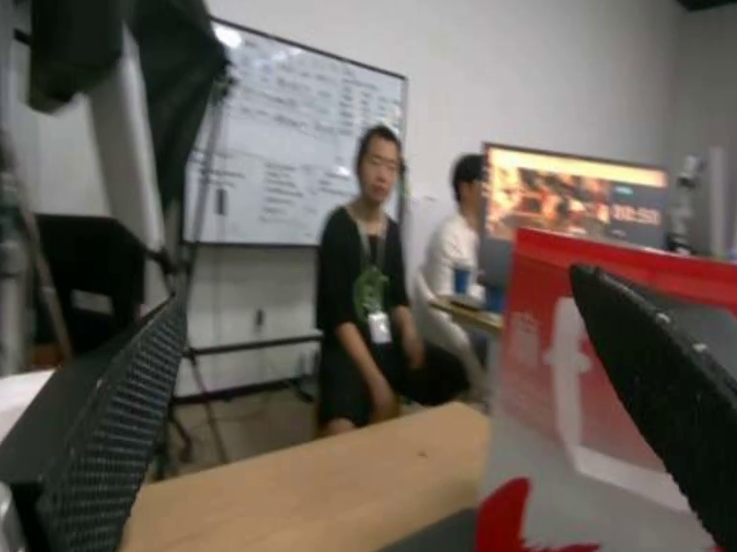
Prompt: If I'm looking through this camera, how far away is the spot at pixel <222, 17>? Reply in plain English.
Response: The depth of the spot at pixel <222, 17> is 2.37 metres.

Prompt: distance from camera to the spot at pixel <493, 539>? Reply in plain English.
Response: The spot at pixel <493, 539> has a depth from the camera of 0.52 metres.

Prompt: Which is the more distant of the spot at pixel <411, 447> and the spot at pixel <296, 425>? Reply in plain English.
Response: In terms of distance to the camera, between the spot at pixel <411, 447> and the spot at pixel <296, 425> the larger belongs to the spot at pixel <296, 425>.

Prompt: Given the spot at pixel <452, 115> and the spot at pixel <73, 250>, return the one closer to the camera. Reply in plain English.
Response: Looking at the spot at pixel <452, 115> and the spot at pixel <73, 250>, the camera sits closer to the spot at pixel <73, 250>.

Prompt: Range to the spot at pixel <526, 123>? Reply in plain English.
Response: The estimated depth of the spot at pixel <526, 123> from the camera is 4.10 metres.

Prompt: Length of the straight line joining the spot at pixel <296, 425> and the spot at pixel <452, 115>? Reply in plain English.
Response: The real-world distance between the spot at pixel <296, 425> and the spot at pixel <452, 115> is approximately 2.07 metres.

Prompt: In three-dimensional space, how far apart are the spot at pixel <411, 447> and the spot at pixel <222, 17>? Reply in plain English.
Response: Measured in 3D, the distance from the spot at pixel <411, 447> to the spot at pixel <222, 17> is 2.19 metres.

